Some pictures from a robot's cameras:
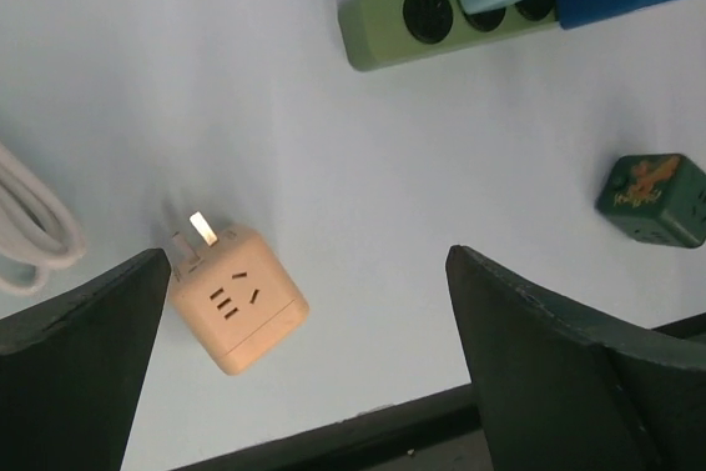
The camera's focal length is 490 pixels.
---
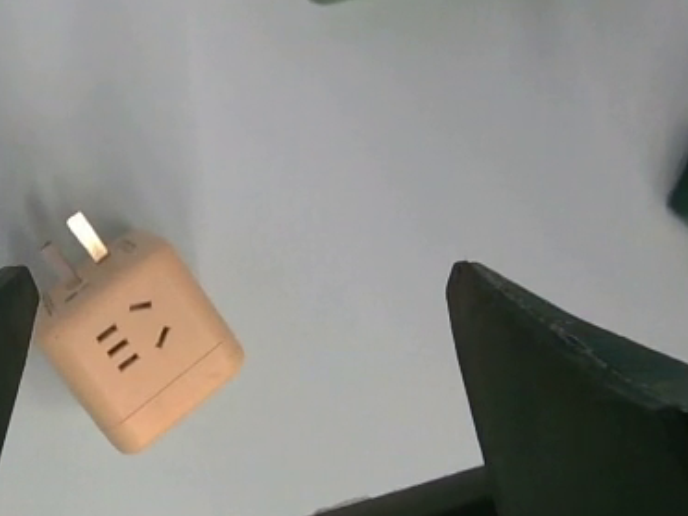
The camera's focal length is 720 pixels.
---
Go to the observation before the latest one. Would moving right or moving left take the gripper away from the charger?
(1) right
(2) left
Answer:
(1)
